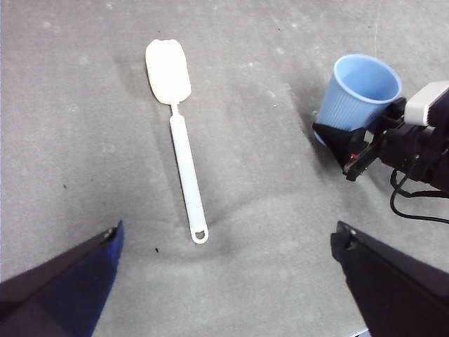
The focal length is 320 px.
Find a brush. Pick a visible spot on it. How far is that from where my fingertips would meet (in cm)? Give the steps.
Where the fingertips would meet: at (229, 233), depth ≈ 13.3 cm
Brush: at (184, 165), depth ≈ 38.3 cm
Ahead = object depth - fingertip depth = 38.3 - 13.3 = 25.0 cm
Right of the fingertips ≈ -5.5 cm
Down from the fingertips ≈ -3.1 cm
Total distance = sqrt(ahead^2 + right^2 + down^2) = sqrt(25.0^2 + (-5.5)^2 + (-3.1)^2) = 25.8 cm
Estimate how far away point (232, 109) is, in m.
0.474
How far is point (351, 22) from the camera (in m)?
0.679
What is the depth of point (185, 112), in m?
0.448
